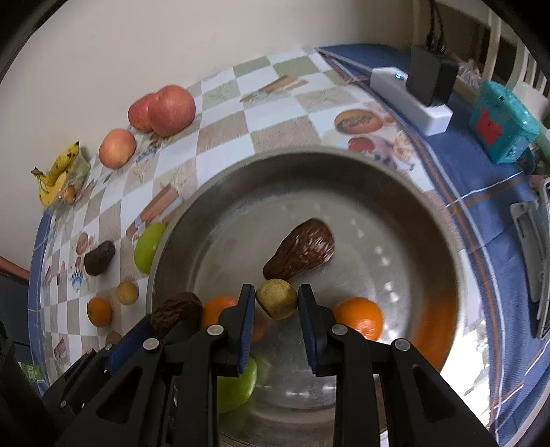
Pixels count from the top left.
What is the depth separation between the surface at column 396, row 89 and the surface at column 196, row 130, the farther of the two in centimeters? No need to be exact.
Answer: 8 cm
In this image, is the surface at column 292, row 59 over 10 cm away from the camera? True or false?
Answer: true
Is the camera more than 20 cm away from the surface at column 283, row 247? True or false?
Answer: false
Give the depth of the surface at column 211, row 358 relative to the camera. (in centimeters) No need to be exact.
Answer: 6 cm
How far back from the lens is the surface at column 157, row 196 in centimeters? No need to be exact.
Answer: 22 cm
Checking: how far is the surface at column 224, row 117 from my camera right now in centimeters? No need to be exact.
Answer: 24 cm
